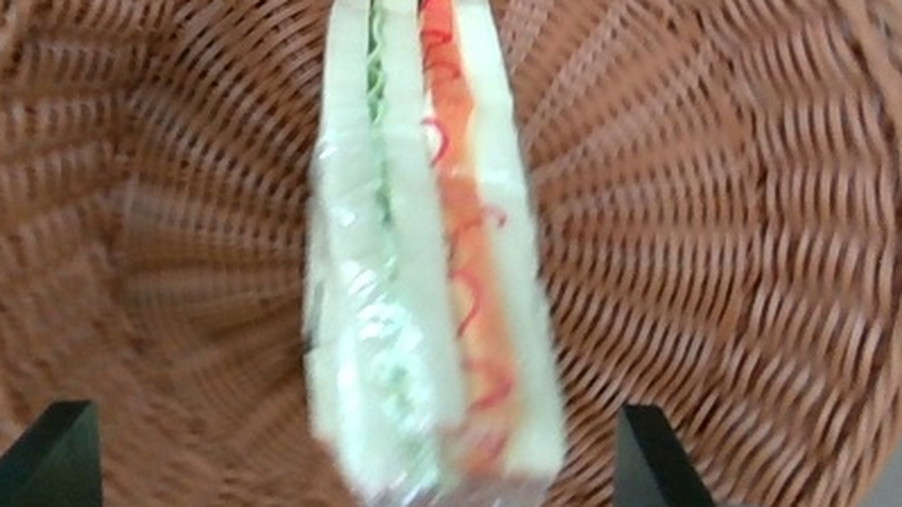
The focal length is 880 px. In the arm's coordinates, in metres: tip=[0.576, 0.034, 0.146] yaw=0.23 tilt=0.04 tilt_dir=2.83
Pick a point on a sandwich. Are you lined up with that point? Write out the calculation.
Sandwich: pixel (428, 270)
Spot straight below the gripper: (374, 367)
Gap right in the picture ≈ 0.011 m
Gap up in the picture ≈ 0.016 m
Picture right, in the arm's axes = (cos(yaw), sin(yaw)) = (cos(0.23), sin(0.23)) = (0.974, 0.228)
Picture up, in the arm's axes = (-sin(yaw), cos(yaw)) = (-0.228, 0.974)
Move = gap right × picture right + gap up × picture up = 0.011 × (0.974, 0.228) + 0.016 × (-0.228, 0.974) = (0.007, 0.018) m
Target = tip + move = (0.576, 0.034) + (0.007, 0.018) = (0.583, 0.052) m
Length of the move = √(0.007² + 0.018²) = 0.019 m
Lined up (within 0.02 m)? 0.019 < 0.02, so yes
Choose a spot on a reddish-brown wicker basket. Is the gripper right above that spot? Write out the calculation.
Reddish-brown wicker basket: pixel (715, 148)
Spot straight below the gripper: (374, 367)
Gap right in the picture ≈ 0.102 m
Gap up in the picture ≈ 0.029 m
Picture right, in the arm's axes = (cos(yaw), sin(yaw)) = (cos(0.23), sin(0.23)) = (0.974, 0.228)
Picture up, in the arm's axes = (-sin(yaw), cos(yaw)) = (-0.228, 0.974)
Move = gap right × picture right + gap up × picture up = 0.102 × (0.974, 0.228) + 0.029 × (-0.228, 0.974) = (0.093, 0.052) m
Target = tip + move = (0.576, 0.034) + (0.093, 0.052) = (0.669, 0.086) m
Length of the move = √(0.093² + 0.052²) = 0.107 m
Lined up (within 0.02 m)? 0.107 ≥ 0.02, so no
